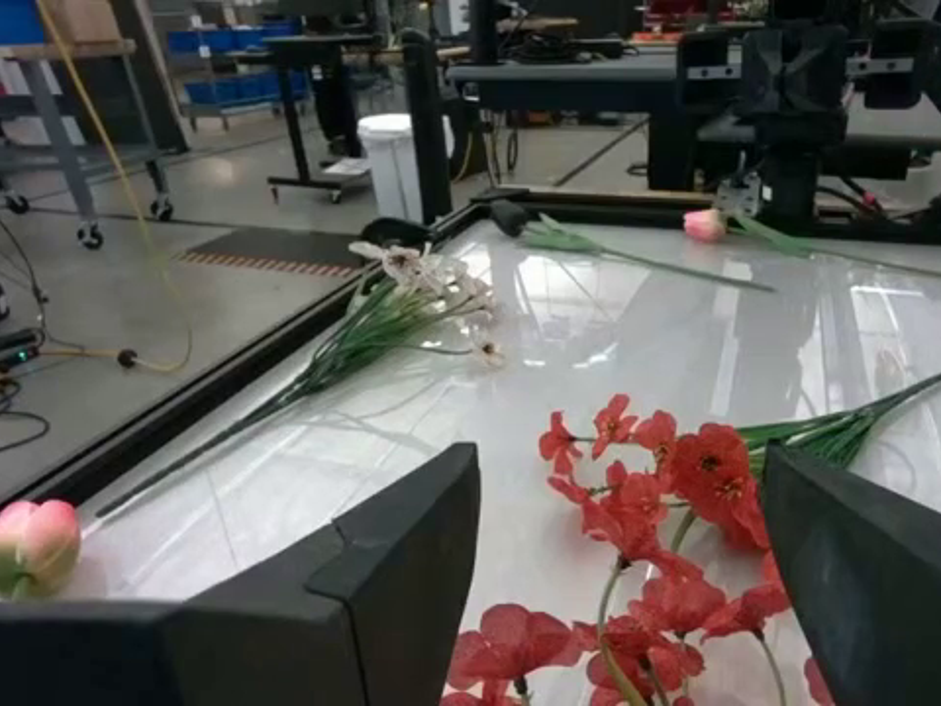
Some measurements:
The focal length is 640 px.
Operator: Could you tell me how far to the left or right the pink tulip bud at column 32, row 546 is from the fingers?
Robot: Left 24.2 cm.
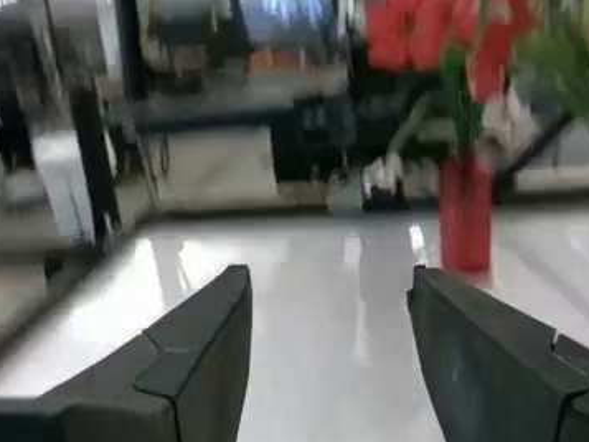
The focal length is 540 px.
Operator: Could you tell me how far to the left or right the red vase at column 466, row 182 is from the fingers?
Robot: Right 16.6 cm.
